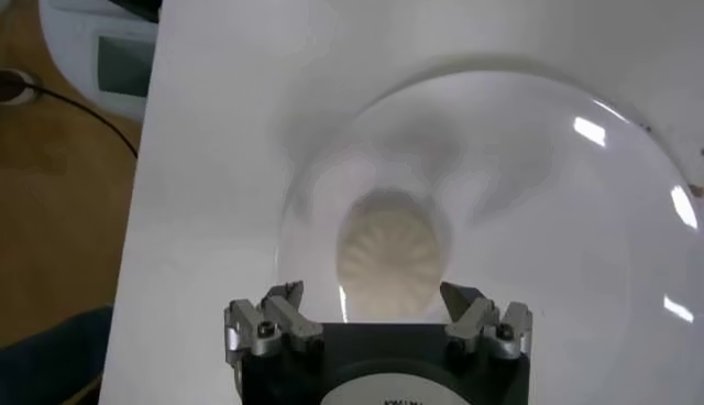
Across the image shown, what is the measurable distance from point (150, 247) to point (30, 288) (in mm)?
1297

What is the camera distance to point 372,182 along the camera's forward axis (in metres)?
0.280

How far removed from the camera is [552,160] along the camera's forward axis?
0.275m

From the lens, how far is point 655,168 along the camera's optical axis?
0.873ft

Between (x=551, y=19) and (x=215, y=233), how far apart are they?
320 millimetres

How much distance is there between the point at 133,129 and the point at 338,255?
104.9 centimetres

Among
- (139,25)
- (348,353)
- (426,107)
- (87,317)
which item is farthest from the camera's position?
(87,317)

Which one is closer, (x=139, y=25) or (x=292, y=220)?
(x=292, y=220)

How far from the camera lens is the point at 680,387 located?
0.908ft

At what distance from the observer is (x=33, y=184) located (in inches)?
46.53

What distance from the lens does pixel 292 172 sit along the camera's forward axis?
0.972 ft

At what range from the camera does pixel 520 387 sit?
0.137 metres

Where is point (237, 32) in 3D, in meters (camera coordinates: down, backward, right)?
(-0.142, -0.297, -0.099)

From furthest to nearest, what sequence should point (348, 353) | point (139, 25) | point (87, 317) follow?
point (87, 317)
point (139, 25)
point (348, 353)

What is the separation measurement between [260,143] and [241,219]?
0.065 metres

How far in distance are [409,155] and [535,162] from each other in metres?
0.097

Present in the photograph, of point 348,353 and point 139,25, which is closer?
point 348,353

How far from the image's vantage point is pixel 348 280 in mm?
277

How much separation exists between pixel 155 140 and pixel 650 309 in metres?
0.421

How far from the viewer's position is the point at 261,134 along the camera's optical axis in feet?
0.975

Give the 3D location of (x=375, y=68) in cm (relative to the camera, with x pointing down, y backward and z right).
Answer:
(-10.9, -29.0, 1.6)

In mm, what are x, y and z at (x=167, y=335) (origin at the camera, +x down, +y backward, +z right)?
(112, -305, -161)

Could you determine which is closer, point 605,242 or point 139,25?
point 605,242
